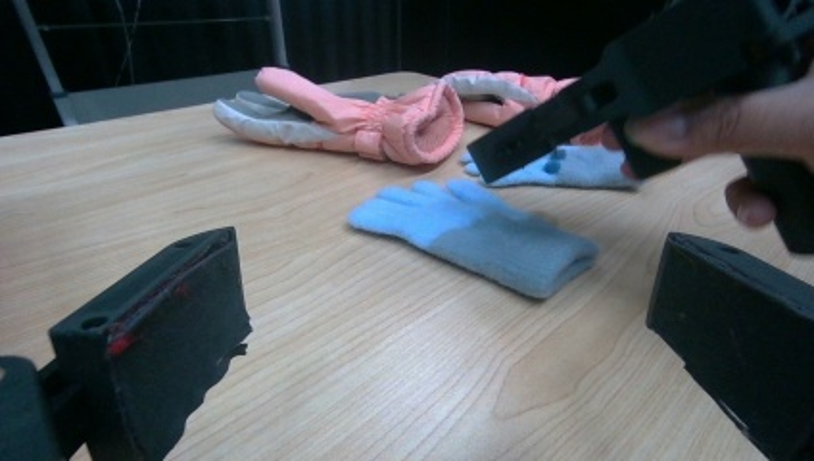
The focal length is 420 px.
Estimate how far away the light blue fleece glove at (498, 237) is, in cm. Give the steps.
Real size ≈ 13.0 cm
Edge pixels: (381, 192), (581, 270)
Size in the image = sqrt((581 - 381)^2 + (270 - 192)^2) = 215 px
Distance = focal length * real size / size in the image = 420 * 13.0 / 215 = 25.4 cm
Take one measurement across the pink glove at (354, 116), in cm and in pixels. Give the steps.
Real size ≈ 21.4 cm
Edge pixels: (215, 104), (462, 127)
Size in the image = sqrt((462 - 215)^2 + (127 - 104)^2) = 248 px
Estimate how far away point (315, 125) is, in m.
0.339
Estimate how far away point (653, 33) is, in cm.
14.4
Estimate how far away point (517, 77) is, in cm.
39.2
